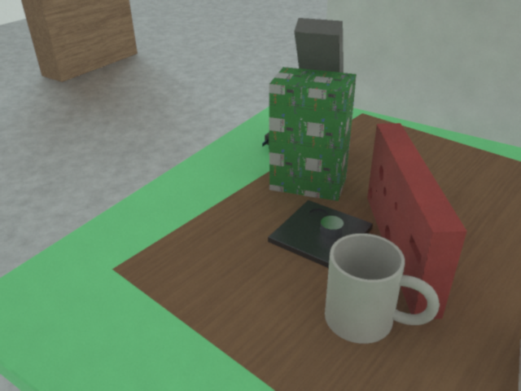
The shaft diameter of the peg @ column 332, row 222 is 0.027 m.
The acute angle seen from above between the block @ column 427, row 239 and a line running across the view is 88°.
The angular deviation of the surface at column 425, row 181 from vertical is 90°.
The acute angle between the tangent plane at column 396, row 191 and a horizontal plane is 90°.
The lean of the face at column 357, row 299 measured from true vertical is 0°.
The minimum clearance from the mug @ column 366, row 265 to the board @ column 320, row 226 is 0.033 m.
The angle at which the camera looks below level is 34°.
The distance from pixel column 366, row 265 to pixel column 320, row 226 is 0.119 m.
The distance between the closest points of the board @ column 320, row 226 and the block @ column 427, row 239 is 0.008 m.
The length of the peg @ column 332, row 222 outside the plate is 0.014 m.
